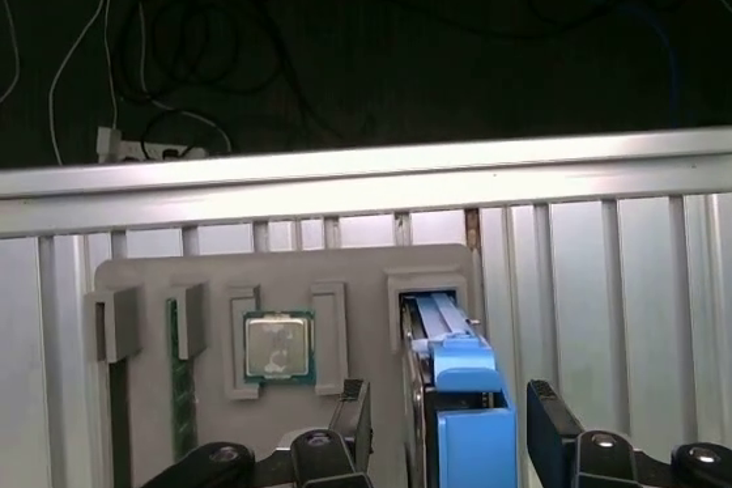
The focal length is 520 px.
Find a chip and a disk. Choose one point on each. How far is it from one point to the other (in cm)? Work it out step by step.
Chip: at (277, 346), depth ≈ 26.9 cm
Disk: at (460, 357), depth ≈ 14.3 cm
Difference in the image plane ≈ 9.1 cm
Depth difference = 26.9 − 14.3 = 12.6 cm
Distance = √(difference in the image plane² + depth difference²) = √(9.1² + 12.6²) = 15.5 cm
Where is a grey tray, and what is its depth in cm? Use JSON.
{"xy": [328, 264], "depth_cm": 28.3}
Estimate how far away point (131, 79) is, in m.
1.116
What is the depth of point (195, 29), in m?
1.119
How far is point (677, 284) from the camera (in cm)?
29.9
